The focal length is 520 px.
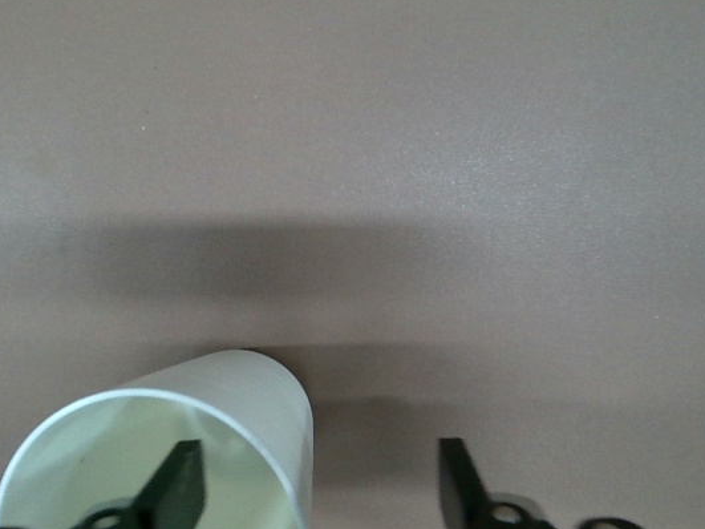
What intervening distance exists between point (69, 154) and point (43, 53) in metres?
0.039

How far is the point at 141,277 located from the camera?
19.7cm

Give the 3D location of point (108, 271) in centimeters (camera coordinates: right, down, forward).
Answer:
(-9.4, 0.3, 19.7)

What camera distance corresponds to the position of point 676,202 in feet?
0.599

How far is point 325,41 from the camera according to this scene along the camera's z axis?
18.6 centimetres

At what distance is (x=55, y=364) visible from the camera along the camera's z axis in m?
0.202

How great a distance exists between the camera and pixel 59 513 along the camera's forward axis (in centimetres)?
13.7

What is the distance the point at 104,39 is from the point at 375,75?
0.334 ft

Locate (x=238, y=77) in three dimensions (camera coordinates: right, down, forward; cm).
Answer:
(-4.2, -6.8, 18.9)

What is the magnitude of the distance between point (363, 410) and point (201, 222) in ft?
0.308

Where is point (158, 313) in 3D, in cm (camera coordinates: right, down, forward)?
(-7.5, 1.9, 19.7)

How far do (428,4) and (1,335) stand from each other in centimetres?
20.6

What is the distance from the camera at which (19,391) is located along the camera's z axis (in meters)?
0.203

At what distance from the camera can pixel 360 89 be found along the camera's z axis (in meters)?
0.187

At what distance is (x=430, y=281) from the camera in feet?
0.624

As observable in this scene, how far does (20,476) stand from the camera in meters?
0.122

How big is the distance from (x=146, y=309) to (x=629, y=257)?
18.2 centimetres

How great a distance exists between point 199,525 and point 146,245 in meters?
0.102
